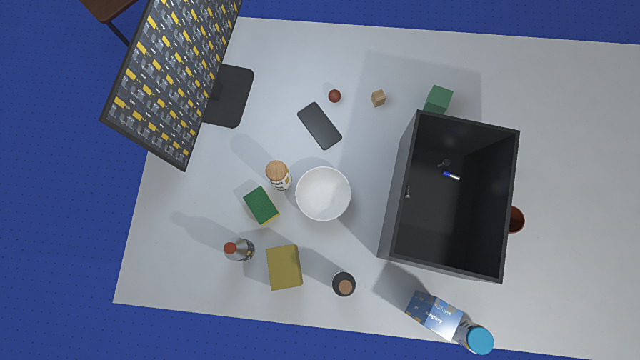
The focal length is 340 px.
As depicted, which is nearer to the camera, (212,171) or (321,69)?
(212,171)

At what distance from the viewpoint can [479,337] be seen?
2.714 ft

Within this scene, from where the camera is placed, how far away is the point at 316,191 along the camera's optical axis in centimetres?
104.6

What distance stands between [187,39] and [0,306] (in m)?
1.96

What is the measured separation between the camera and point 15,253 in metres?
1.86

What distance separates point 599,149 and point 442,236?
0.57 metres

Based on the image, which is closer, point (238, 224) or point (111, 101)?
point (111, 101)

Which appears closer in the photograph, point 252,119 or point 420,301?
point 420,301

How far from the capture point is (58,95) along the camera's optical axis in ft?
6.83

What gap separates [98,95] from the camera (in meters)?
2.07

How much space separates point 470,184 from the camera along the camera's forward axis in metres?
1.04

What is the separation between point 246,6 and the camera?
219.3 cm

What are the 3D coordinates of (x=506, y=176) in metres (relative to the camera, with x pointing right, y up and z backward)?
(0.465, 0.008, -0.843)

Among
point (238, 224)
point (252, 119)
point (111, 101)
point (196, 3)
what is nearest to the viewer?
point (111, 101)

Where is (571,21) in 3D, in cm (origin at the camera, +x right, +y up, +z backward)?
(156.4, 98.7, -209.5)

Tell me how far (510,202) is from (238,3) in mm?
992

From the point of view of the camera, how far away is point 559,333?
934 mm

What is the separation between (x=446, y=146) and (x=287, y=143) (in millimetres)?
493

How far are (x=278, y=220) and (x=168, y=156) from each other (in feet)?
1.18

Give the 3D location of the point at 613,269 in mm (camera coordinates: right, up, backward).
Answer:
(842, -257, -969)

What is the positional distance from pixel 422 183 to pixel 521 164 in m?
0.32

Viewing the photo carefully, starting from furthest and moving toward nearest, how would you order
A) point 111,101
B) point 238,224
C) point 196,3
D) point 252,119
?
1. point 252,119
2. point 238,224
3. point 196,3
4. point 111,101

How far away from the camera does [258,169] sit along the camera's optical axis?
1.07 metres
